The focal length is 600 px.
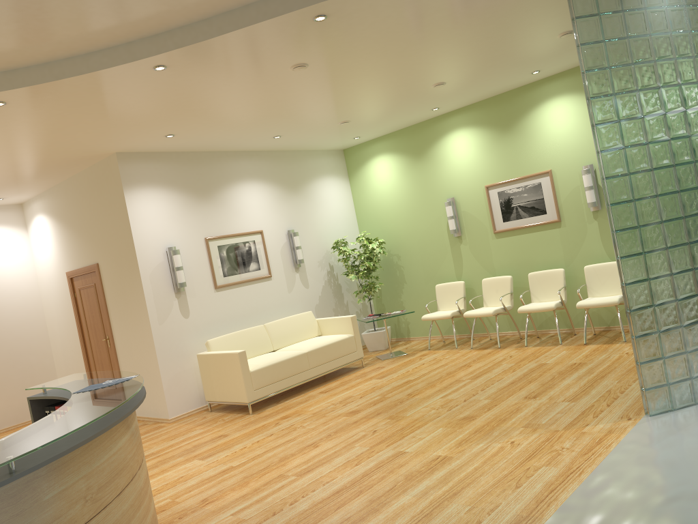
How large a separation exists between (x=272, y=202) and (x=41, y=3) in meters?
5.40

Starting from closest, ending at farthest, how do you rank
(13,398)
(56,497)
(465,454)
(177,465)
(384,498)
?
1. (56,497)
2. (384,498)
3. (465,454)
4. (177,465)
5. (13,398)

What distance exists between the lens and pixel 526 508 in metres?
3.46

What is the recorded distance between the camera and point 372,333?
9496 mm

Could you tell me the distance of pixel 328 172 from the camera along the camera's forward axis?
9989 mm

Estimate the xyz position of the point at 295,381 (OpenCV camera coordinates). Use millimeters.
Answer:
(-666, 1489, 7524)

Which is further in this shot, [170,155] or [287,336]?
[287,336]

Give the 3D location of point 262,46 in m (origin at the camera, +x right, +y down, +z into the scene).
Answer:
(-0.69, -1.70, 4.77)

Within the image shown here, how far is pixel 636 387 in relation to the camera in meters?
5.24

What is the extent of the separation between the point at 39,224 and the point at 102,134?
11.5 feet

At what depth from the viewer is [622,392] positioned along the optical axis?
5175mm

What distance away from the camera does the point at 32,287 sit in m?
9.44

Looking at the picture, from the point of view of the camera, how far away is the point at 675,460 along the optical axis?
369 centimetres

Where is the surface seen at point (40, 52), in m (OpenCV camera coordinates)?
(-2.26, -1.54, 4.43)

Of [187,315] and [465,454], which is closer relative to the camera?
[465,454]

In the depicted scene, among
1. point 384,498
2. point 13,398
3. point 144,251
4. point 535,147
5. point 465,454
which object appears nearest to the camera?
point 384,498

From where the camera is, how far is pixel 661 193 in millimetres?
4530

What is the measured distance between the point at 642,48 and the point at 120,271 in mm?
6219

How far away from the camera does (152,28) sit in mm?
4406

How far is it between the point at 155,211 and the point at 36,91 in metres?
2.91

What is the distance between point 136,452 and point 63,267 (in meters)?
6.44

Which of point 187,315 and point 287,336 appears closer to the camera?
point 187,315

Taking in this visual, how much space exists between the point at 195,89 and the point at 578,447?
14.2 ft
